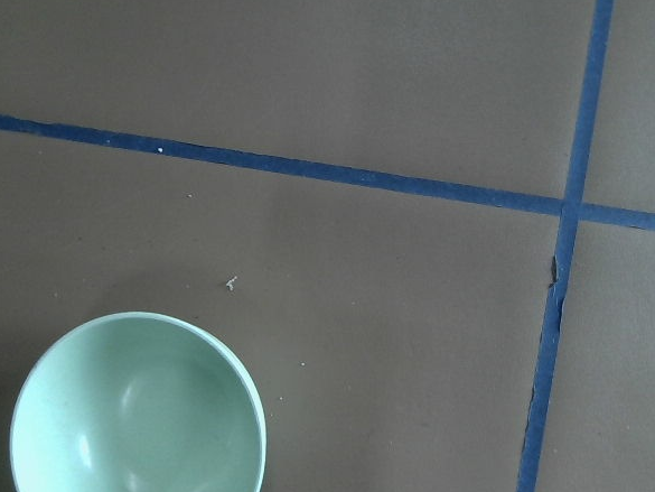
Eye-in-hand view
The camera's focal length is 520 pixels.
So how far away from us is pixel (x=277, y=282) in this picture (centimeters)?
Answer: 31.3 cm.
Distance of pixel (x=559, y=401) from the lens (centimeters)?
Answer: 29.1 cm.
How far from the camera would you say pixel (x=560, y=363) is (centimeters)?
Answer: 29.2 cm.
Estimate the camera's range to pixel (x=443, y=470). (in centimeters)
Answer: 29.6 cm.
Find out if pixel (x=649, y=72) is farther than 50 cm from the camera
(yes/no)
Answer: No.
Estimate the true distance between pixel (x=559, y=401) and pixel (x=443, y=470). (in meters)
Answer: 0.077 m.
